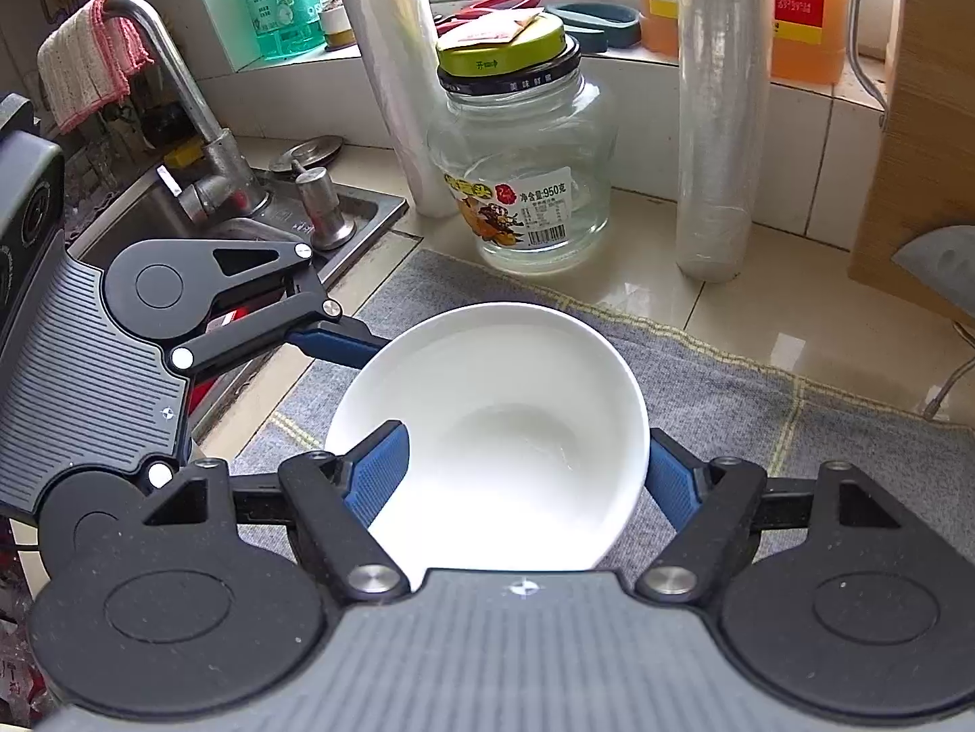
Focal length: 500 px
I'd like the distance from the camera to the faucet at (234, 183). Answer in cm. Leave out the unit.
44.7
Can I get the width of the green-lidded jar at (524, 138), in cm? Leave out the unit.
10.8
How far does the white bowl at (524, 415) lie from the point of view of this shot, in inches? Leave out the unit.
6.8
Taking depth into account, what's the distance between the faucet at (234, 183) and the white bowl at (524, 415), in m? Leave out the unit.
0.442
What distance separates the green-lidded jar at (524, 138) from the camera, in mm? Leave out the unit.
258
